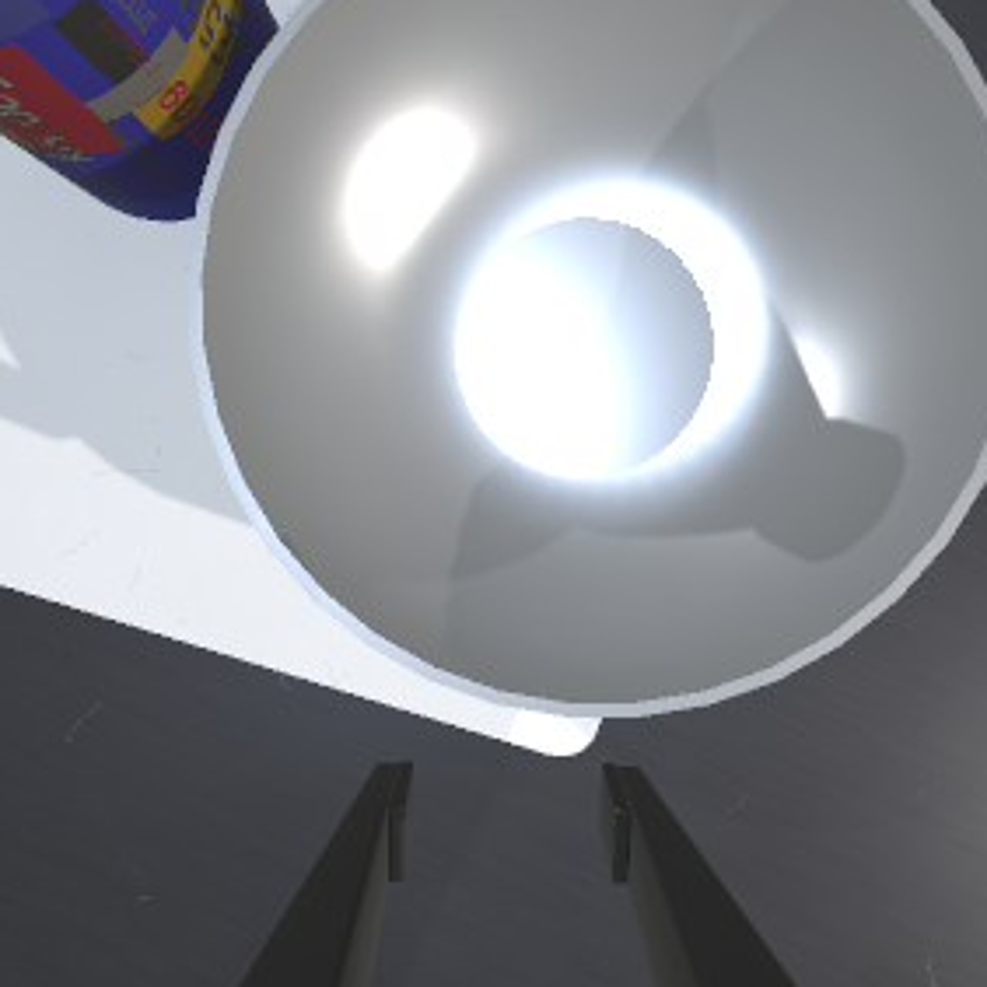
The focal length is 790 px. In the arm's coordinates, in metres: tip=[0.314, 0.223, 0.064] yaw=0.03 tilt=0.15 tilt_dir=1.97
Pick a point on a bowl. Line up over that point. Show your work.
Bowl: pixel (610, 288)
Spot straight below the gripper: (517, 666)
Offset right in the image ≈ 0.022 m
Offset up in the image ≈ 0.102 m
Image right, in the arm's axes = (cos(yaw), sin(yaw)) = (cos(0.03), sin(0.03)) = (1.000, 0.030)
Image up, in the arm's axes = (-sin(yaw), cos(yaw)) = (-0.030, 1.000)
Move = offset right × image right + offset up × image up = 0.022 × (1.000, 0.030) + 0.102 × (-0.030, 1.000) = (0.019, 0.103) m
New position = tip + move = (0.314, 0.223) + (0.019, 0.103) = (0.333, 0.326) m
Distance to move = √(0.019² + 0.103²) = 0.105 m
Lined up already (within 0.02 m)? 0.105 ≥ 0.02, so no
